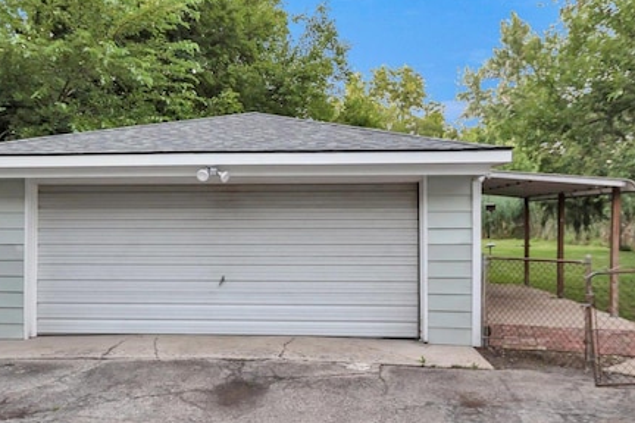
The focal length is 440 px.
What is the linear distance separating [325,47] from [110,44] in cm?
883

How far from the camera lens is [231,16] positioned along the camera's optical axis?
12.6 metres

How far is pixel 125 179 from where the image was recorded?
5.44 metres

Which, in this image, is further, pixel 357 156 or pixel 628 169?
pixel 628 169

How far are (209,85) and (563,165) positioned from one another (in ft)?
32.7

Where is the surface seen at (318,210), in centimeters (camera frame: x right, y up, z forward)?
(1, 2, 569)

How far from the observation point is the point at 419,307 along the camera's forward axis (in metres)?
5.52

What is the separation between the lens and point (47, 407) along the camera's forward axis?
3.56 metres

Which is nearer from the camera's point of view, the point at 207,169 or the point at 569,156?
the point at 207,169

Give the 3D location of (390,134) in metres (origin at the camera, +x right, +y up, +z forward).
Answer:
(0.96, 1.03, 5.84)

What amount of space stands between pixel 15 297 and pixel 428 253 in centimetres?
507

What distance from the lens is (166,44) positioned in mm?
9587

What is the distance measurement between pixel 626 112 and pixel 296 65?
9.16 meters

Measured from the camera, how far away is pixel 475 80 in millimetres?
31758

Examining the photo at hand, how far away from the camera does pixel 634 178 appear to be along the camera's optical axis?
1019 centimetres

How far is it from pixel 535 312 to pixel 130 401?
625 centimetres

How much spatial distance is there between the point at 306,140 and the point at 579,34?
409 inches

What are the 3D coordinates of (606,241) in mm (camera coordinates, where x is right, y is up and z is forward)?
(12724, -1302, 19665)

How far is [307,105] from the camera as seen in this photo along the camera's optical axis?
1429 centimetres

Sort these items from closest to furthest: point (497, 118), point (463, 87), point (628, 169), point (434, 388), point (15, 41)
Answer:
1. point (434, 388)
2. point (15, 41)
3. point (628, 169)
4. point (497, 118)
5. point (463, 87)

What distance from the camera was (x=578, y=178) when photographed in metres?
6.35

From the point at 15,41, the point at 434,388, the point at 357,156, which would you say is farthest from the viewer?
the point at 15,41

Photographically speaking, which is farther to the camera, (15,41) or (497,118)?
(497,118)
